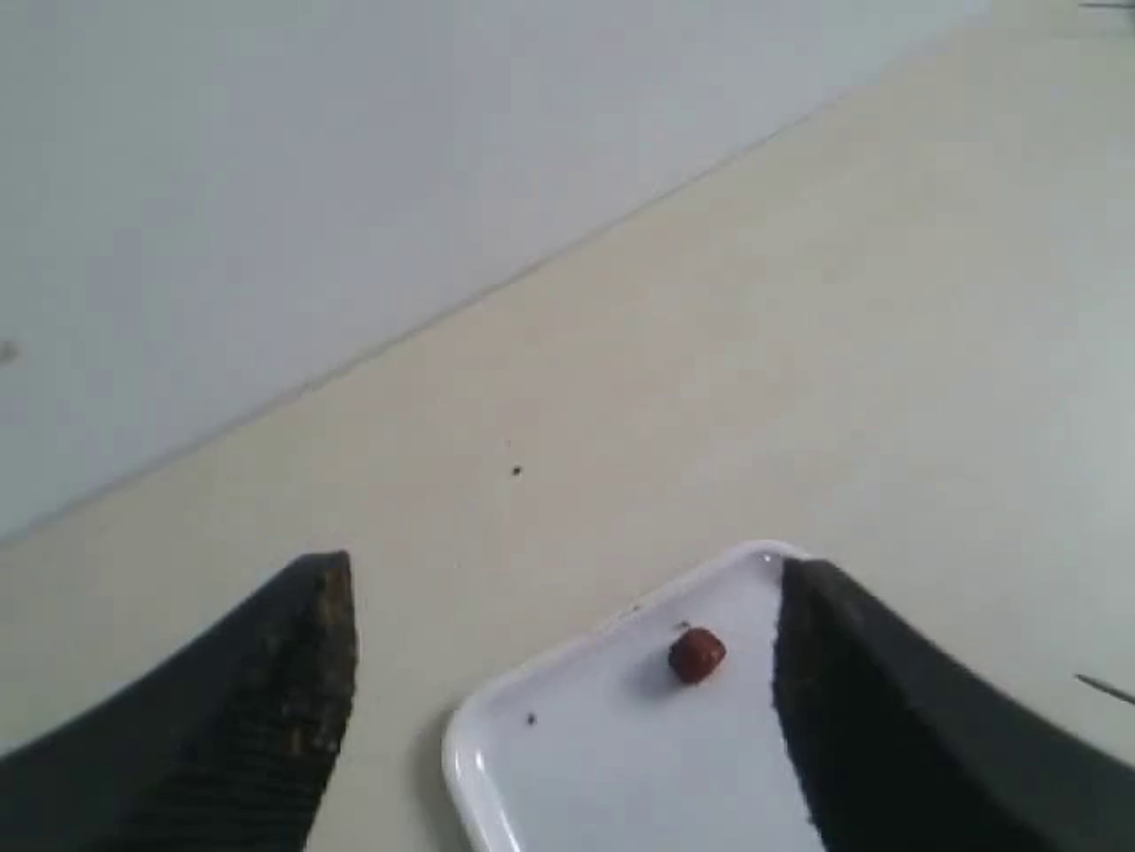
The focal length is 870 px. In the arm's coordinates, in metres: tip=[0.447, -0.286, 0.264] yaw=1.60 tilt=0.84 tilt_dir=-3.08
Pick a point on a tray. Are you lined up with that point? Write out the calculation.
Tray: pixel (603, 781)
Going straight down, the gripper lands at: (585, 772)
Offset right in the image ~ 0.008 m
Offset up in the image ~ -0.003 m
Image right, in the arm's axes = (cos(yaw), sin(yaw)) = (cos(1.60), sin(1.60)) = (-0.029, 1.000)
Image up, in the arm's axes = (-sin(yaw), cos(yaw)) = (-1.000, -0.029)
Move = offset right * image right + offset up * image up = 0.008 * (-0.029, 1.000) + (-0.003) * (-1.000, -0.029) = (0.003, 0.008) m
Target = tip + move = (0.447, -0.286) + (0.003, 0.008) = (0.450, -0.278) m
Distance to move = sqrt(0.003**2 + 0.008**2) = 0.009 m
Lined up (within 0.02 m)? 0.009 < 0.02, so yes
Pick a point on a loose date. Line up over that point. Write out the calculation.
Loose date: pixel (696, 655)
Going straight down, the gripper lands at: (585, 772)
Offset right in the image ~ 0.048 m
Offset up in the image ~ 0.046 m
Image right, in the arm's axes = (cos(yaw), sin(yaw)) = (cos(1.60), sin(1.60)) = (-0.029, 1.000)
Image up, in the arm's axes = (-sin(yaw), cos(yaw)) = (-1.000, -0.029)
Move = offset right * image right + offset up * image up = 0.048 * (-0.029, 1.000) + 0.046 * (-1.000, -0.029) = (-0.047, 0.047) m
Target = tip + move = (0.447, -0.286) + (-0.047, 0.047) = (0.400, -0.239) m
Distance to move = sqrt((-0.047)**2 + 0.047**2) = 0.066 m
Lined up before moving (within 0.02 m)? 0.066 >= 0.02, so no
